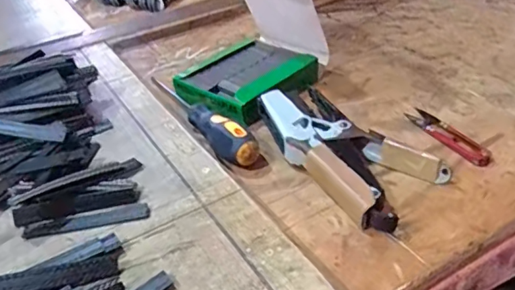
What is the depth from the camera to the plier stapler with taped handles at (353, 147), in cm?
44.0
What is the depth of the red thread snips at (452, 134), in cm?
46.4
